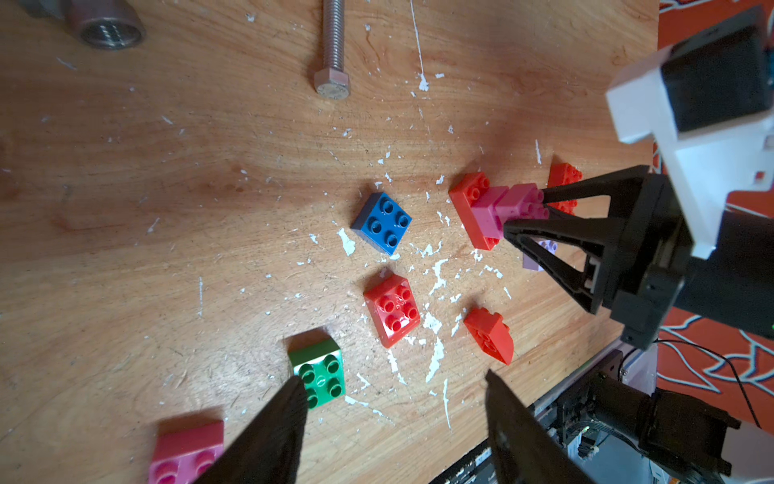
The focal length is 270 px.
Which way is the metal pipe fitting at (103, 22), left or right of the gripper jaws?
left
Which way is the bolt at (331, 81), left or right of the gripper jaws?
left
Which way is the green brick at (318, 361), left or right of the gripper jaws?
left
how far do I still have to push forward to be even with the bolt at (331, 81)
Give it in centimeters. Round it. Write numbers in words.
thirteen centimetres
Tell me whether the hand should shift up or down, as the wrist camera sees it, to point at the metal pipe fitting at (103, 22).
up
